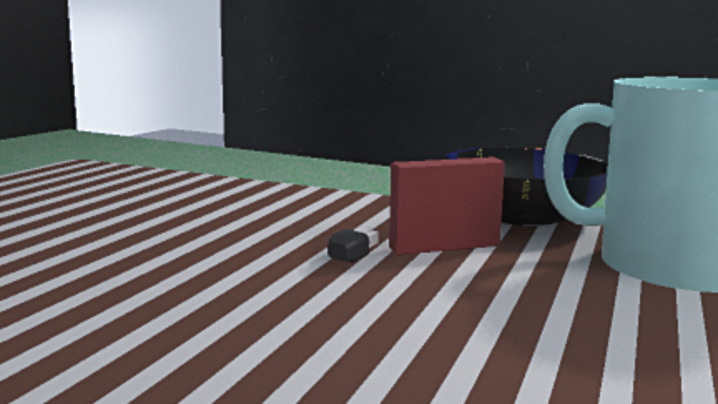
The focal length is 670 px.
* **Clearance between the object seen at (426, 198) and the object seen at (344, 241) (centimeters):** 0.6
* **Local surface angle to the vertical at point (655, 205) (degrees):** 1
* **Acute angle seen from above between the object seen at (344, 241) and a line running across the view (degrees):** 58
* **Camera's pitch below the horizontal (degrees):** 15
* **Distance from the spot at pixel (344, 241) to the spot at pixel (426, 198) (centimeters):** 5.2
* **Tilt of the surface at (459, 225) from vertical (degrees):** 0
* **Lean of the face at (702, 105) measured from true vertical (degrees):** 1
